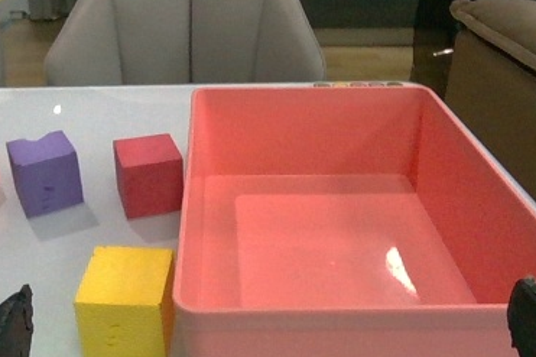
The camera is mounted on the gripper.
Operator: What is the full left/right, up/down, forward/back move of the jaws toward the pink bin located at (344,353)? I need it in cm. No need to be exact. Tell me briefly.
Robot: Estimate: 8 cm right, 19 cm down and 16 cm forward.
